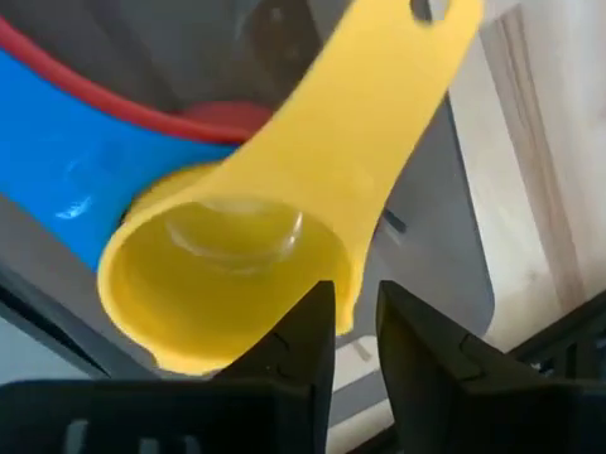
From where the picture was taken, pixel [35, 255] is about 18.2 centimetres away.
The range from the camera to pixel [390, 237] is 22.0 centimetres.
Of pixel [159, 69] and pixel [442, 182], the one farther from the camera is pixel [442, 182].
